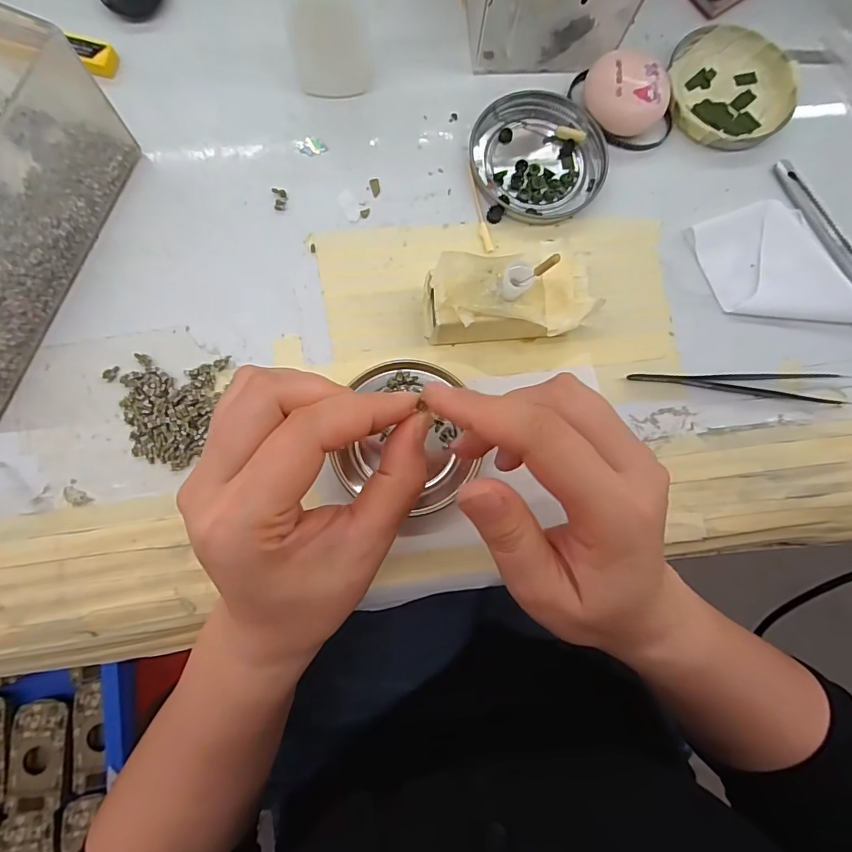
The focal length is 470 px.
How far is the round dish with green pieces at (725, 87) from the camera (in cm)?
29.0
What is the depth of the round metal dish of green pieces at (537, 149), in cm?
27.8
